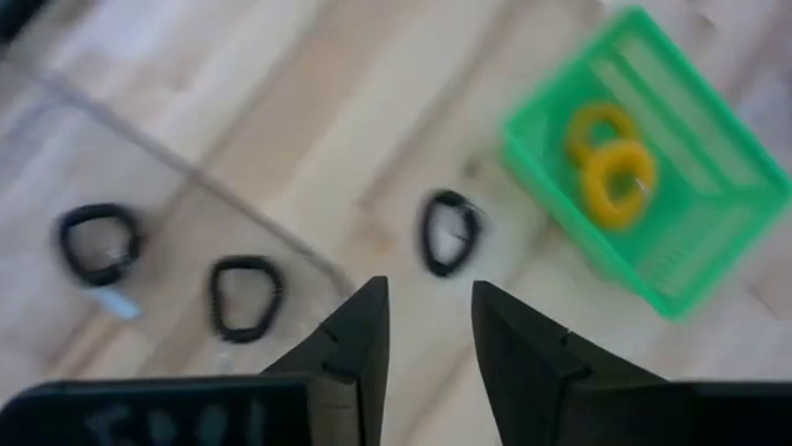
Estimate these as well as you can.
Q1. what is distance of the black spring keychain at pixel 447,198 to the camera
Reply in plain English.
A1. It's 27.5 cm away.

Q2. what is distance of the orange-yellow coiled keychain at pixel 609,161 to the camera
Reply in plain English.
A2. It's 26.4 cm away.

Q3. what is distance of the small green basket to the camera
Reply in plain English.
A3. It's 26.9 cm away.

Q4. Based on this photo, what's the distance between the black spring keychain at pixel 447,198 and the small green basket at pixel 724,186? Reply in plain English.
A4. 18.8 cm or so.

